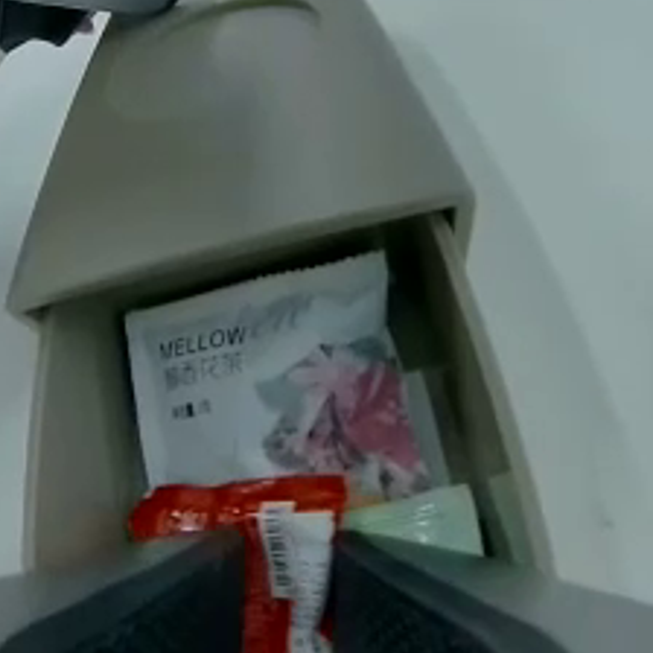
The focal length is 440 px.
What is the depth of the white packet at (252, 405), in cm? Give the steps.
Real size ≈ 7.3 cm
Endpoints: (141, 432), (402, 371)
Apparent size = sqrt((402 - 141)^2 + (432 - 371)^2) = 268 px
Depth = focal length * real size / apparent size = 440 * 7.3 / 268 = 12.0 cm
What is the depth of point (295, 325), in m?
0.114
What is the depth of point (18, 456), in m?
0.167
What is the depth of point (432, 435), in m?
0.116
